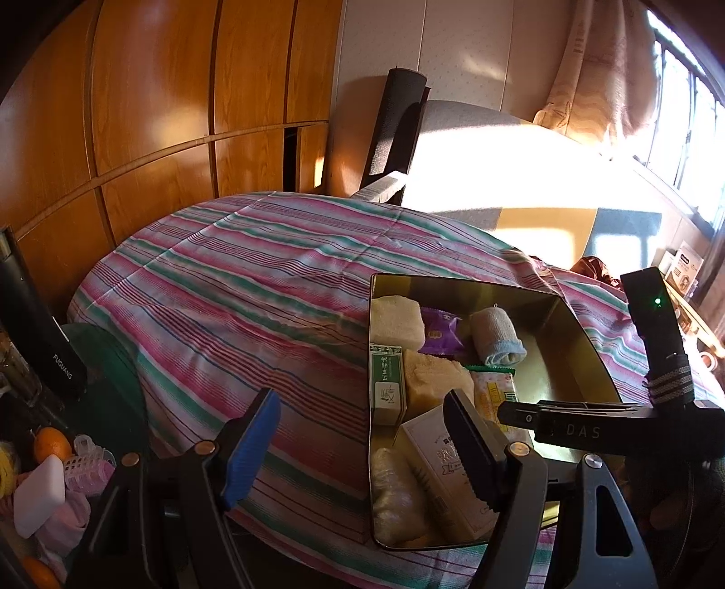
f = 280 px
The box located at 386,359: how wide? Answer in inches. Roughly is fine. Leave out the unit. 1
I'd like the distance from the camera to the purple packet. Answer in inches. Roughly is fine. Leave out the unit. 11
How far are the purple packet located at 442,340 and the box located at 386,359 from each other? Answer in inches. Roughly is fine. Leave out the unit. 3
